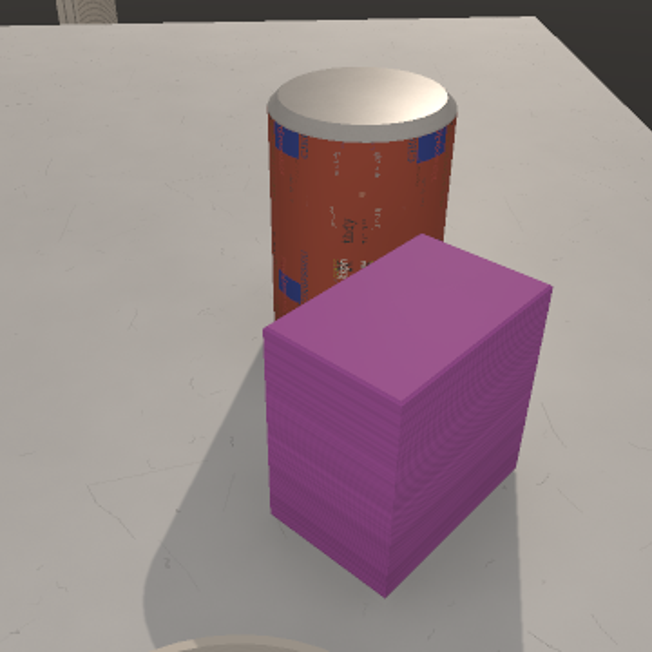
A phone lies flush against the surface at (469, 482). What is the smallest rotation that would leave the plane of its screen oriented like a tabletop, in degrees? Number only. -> 90
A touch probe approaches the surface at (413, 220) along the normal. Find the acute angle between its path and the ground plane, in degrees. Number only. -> 0
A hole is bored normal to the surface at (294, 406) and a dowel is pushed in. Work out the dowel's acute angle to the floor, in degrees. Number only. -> 0
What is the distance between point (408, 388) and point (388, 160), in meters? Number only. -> 0.11
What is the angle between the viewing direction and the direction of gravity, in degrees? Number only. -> 55
